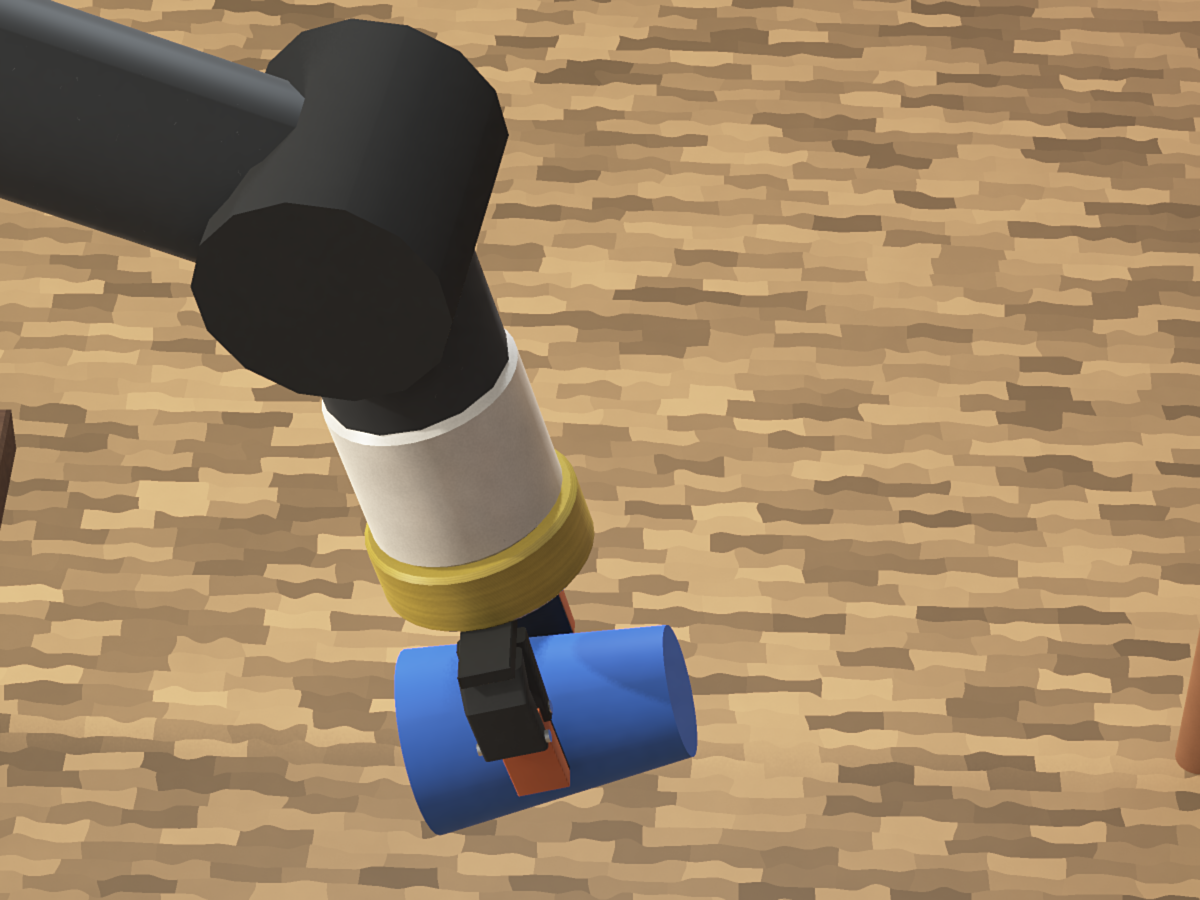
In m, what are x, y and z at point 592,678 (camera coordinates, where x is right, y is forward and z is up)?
(-0.003, 1.366, -0.082)

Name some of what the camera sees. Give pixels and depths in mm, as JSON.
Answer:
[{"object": "cup", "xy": [594, 720], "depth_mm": 1364}]

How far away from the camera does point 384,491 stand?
4.234 feet

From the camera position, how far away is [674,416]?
2638mm

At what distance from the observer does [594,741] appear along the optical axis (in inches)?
53.77

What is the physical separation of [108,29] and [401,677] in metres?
0.279

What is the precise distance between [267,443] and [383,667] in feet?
0.725

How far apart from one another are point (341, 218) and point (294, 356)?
0.066 m

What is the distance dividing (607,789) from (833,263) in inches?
20.45

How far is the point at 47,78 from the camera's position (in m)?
1.210

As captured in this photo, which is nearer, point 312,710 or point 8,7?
point 8,7

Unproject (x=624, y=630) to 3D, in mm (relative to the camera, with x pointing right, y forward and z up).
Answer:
(9, 1384, -66)

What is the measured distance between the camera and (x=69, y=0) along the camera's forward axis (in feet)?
9.663

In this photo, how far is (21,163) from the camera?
121.6cm

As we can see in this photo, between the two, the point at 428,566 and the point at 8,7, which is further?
the point at 428,566

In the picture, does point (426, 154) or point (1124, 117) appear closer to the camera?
point (426, 154)

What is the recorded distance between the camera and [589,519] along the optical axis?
1337 mm

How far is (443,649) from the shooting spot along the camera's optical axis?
4.569ft
